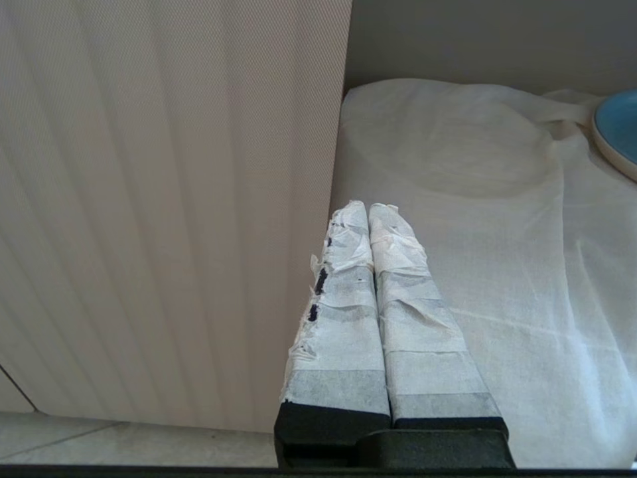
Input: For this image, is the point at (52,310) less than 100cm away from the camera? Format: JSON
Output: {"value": true}
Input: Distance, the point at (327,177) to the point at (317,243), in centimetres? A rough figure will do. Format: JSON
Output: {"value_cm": 7}
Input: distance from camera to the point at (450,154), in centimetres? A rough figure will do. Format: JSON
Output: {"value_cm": 46}
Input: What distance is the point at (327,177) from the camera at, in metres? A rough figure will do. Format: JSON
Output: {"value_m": 0.32}
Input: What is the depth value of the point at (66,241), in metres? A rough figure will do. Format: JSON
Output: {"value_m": 0.39}
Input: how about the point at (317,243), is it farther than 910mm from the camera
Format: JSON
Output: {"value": false}
